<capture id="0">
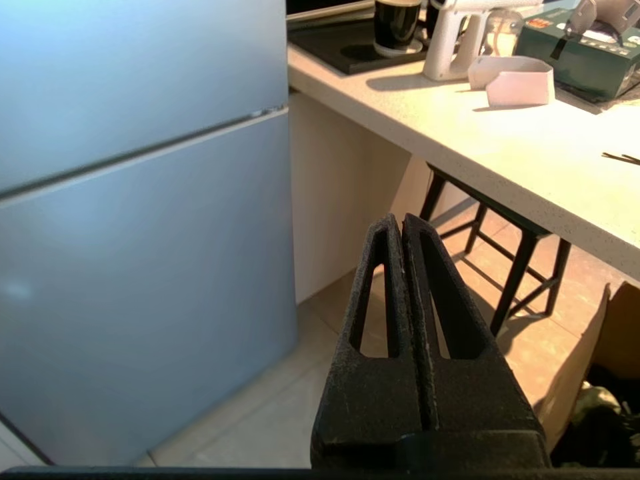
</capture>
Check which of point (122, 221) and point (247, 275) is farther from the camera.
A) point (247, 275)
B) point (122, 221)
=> A
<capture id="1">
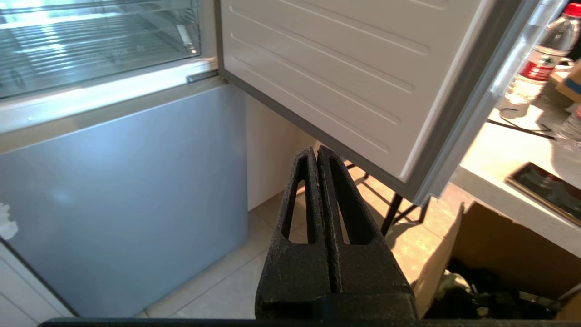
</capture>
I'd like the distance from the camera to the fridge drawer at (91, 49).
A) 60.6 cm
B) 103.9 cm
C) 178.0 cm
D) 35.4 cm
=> A
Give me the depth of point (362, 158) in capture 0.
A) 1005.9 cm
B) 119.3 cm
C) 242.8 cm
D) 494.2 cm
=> B
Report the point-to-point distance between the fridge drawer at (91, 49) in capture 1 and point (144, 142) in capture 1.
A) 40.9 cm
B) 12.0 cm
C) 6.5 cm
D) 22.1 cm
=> D
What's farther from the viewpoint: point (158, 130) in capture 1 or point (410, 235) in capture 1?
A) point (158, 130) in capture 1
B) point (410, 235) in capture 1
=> B
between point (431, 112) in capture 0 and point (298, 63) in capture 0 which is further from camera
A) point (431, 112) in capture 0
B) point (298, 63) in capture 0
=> B
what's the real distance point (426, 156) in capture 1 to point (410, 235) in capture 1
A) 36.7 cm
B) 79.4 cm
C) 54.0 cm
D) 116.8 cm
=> D
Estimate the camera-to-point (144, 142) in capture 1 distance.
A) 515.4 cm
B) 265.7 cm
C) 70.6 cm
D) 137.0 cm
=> C
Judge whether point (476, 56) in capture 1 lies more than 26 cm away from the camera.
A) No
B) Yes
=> B
